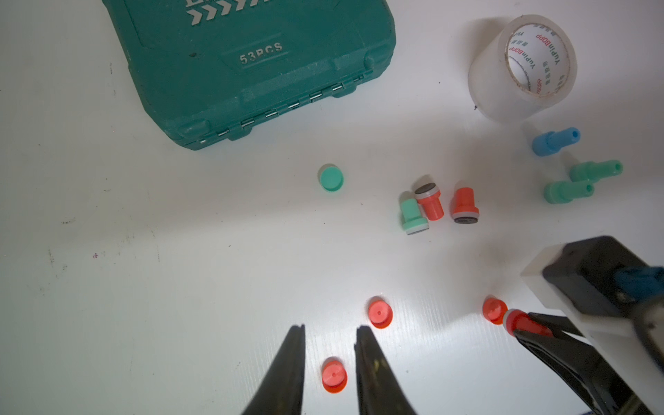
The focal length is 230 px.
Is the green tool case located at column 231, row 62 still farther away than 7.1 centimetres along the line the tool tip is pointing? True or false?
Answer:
True
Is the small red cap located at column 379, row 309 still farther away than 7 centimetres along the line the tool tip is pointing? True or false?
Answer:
True
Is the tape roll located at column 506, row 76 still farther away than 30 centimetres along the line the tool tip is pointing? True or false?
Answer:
False
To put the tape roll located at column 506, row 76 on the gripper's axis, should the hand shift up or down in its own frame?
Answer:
up
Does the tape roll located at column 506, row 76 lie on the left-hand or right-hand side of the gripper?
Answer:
right
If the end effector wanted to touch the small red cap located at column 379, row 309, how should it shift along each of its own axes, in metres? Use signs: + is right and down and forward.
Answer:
0.052, 0.119, 0.116
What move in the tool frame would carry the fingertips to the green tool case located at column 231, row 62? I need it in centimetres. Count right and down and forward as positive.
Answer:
-8.8, -10.2, 17.4
